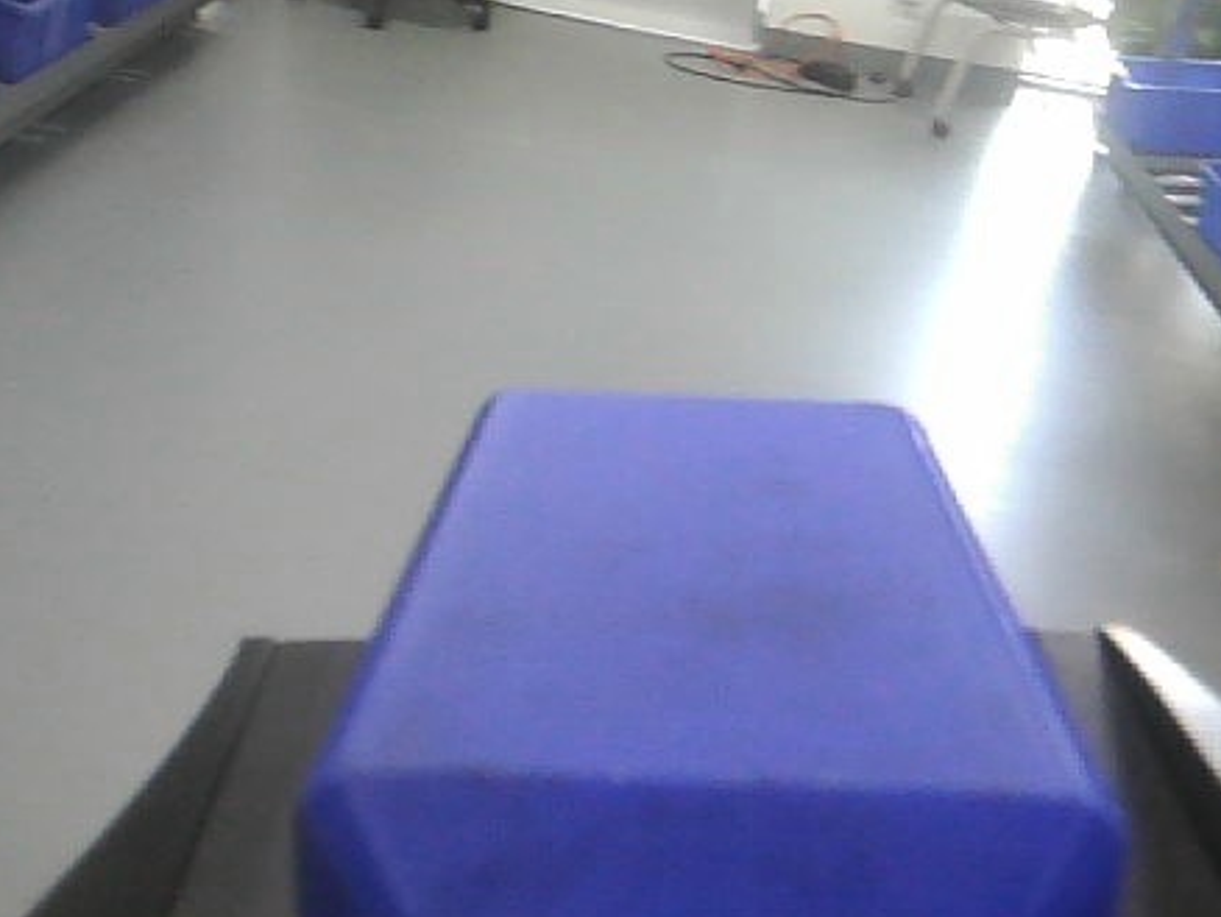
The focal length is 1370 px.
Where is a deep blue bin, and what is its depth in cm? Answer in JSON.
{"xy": [701, 770], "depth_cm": 7.1}
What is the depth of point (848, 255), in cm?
305.1
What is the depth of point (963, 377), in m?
2.576
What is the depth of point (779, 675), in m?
0.079
